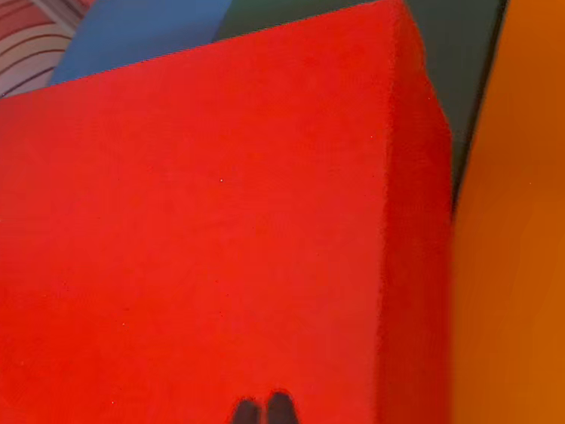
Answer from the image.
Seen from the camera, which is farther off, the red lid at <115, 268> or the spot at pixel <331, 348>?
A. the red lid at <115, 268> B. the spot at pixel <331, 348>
A. the red lid at <115, 268>

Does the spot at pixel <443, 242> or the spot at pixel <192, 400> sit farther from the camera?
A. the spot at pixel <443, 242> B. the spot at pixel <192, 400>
A. the spot at pixel <443, 242>

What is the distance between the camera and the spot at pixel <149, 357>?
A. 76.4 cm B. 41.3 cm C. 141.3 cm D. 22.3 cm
D. 22.3 cm

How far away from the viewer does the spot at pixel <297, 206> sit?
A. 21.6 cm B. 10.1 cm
A. 21.6 cm

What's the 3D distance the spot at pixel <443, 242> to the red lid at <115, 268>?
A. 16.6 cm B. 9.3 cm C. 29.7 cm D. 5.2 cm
A. 16.6 cm

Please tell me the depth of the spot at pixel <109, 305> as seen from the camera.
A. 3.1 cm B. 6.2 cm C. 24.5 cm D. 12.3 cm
C. 24.5 cm

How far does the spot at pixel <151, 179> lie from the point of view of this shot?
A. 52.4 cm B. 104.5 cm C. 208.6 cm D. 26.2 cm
D. 26.2 cm

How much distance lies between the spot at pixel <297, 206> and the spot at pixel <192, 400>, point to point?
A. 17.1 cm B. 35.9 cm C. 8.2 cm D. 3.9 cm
C. 8.2 cm

